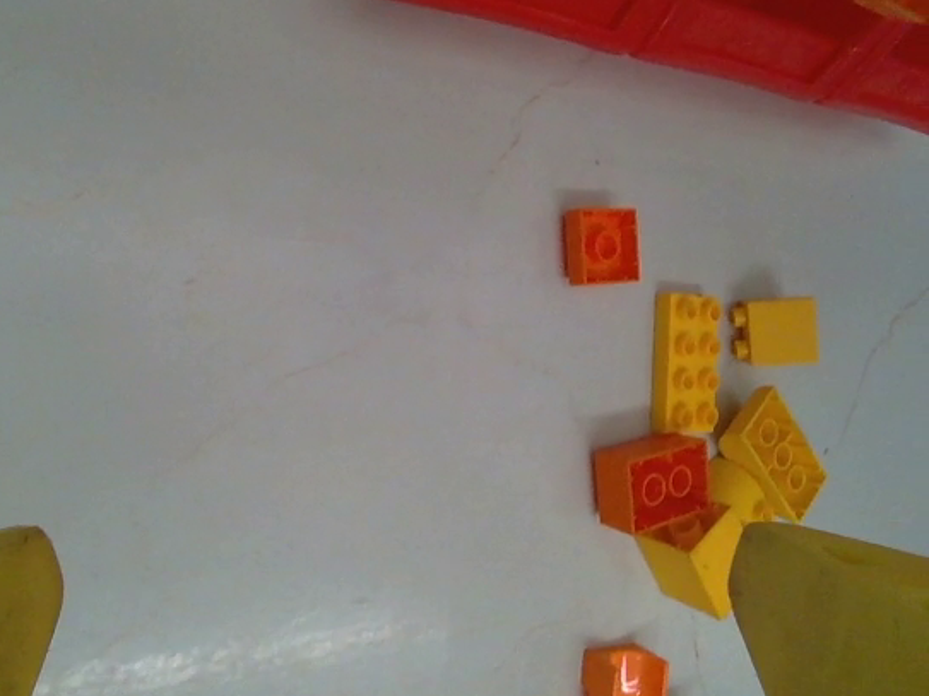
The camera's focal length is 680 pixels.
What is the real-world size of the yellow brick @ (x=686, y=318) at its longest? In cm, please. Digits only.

6.0

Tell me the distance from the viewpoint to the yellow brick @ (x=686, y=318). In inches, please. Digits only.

11.8

